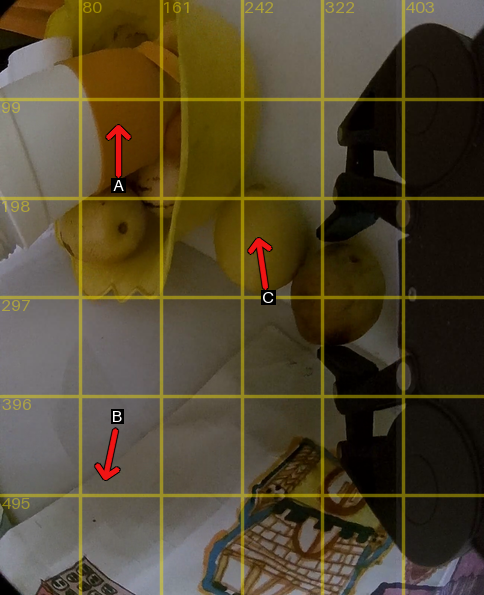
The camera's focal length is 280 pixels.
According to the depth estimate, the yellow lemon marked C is 140 mm from the camera.
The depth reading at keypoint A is 94 mm.
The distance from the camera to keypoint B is 96 mm.
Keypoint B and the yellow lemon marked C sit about 141 mm from each other.
